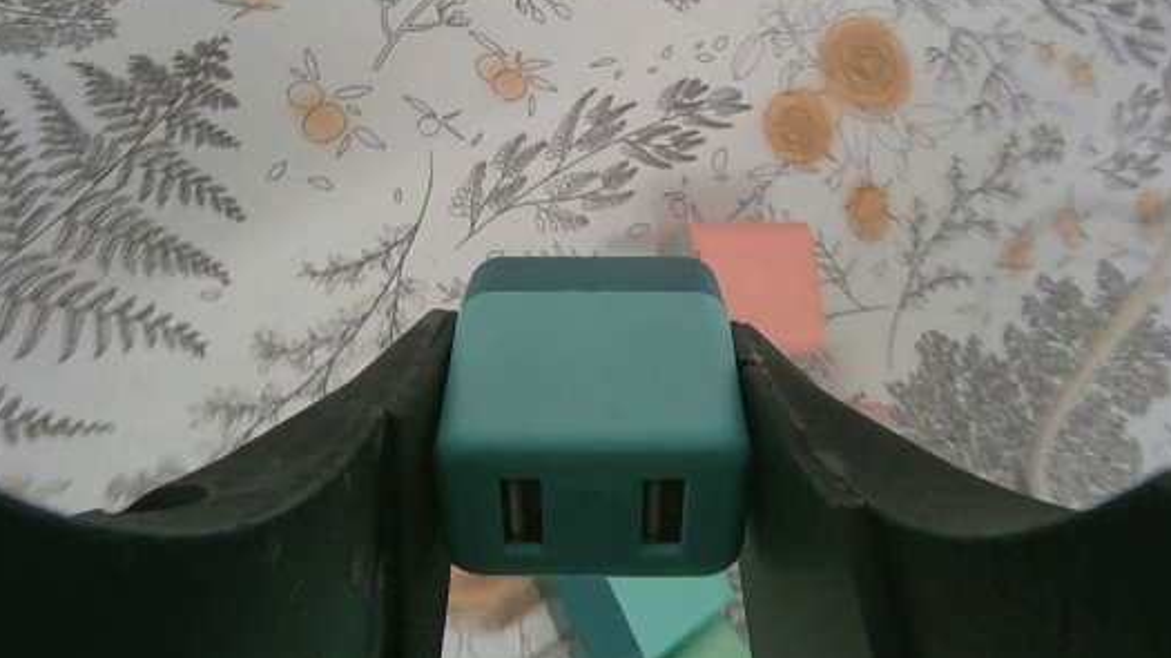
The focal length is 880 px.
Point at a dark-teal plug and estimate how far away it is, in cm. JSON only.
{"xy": [589, 458], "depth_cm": 10.8}
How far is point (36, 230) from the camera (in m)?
0.225
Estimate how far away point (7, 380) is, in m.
0.217
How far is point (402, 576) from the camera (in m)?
0.098
